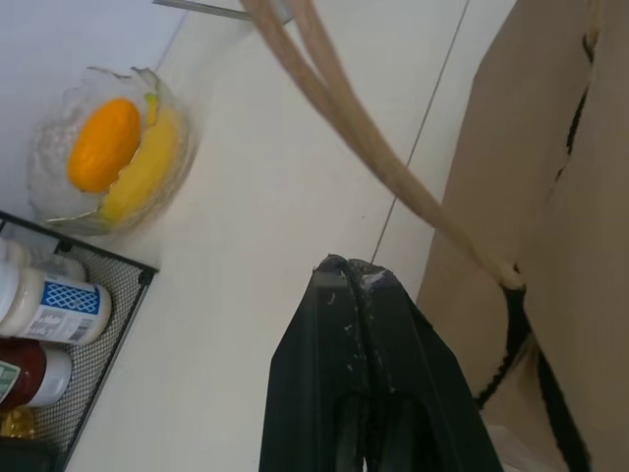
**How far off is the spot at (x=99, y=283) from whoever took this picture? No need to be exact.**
404 millimetres

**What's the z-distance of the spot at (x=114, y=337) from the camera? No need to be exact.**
366 millimetres

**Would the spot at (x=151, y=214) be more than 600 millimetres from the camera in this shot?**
no

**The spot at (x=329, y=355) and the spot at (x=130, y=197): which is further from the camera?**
the spot at (x=130, y=197)

